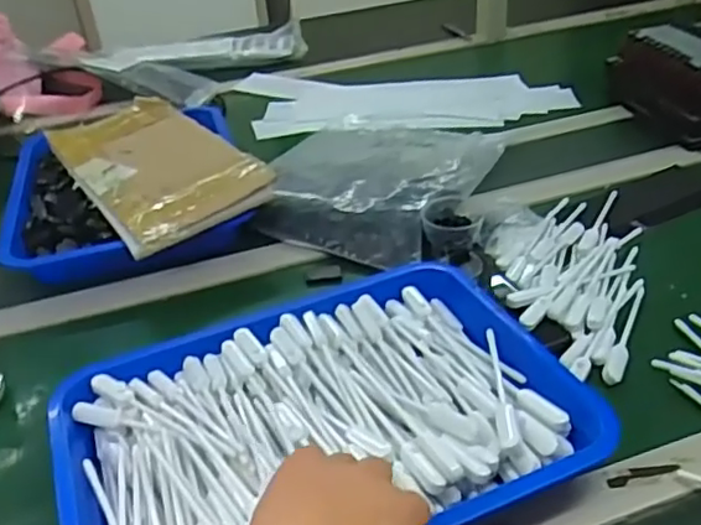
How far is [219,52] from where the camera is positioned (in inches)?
51.38

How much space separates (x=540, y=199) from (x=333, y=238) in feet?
0.848

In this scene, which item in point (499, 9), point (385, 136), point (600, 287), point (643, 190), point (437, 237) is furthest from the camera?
point (499, 9)

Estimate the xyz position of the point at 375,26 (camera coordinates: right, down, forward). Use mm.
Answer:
(53, -493, 1493)

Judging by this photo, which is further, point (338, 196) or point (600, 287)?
point (338, 196)

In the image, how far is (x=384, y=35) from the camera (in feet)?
4.860

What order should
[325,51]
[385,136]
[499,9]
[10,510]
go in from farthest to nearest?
[325,51] → [499,9] → [385,136] → [10,510]

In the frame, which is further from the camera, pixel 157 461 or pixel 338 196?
pixel 338 196

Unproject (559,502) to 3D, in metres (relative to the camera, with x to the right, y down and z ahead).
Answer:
(0.144, 0.165, 0.492)

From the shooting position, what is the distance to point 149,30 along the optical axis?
2211mm

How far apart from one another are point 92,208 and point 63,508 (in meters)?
0.408

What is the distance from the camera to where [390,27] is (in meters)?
1.479

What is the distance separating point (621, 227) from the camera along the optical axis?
77.4cm

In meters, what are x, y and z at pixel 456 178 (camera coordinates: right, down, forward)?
(0.126, -0.099, 0.849)

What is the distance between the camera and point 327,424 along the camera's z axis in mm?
515

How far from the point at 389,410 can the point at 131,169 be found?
1.516 ft

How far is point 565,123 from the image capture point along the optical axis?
1.028m

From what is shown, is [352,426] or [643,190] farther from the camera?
[643,190]

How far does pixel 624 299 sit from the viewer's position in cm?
66.2

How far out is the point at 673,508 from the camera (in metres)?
0.489

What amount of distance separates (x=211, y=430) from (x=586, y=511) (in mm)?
268

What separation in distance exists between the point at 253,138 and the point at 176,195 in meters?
0.327

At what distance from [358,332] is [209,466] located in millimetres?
179
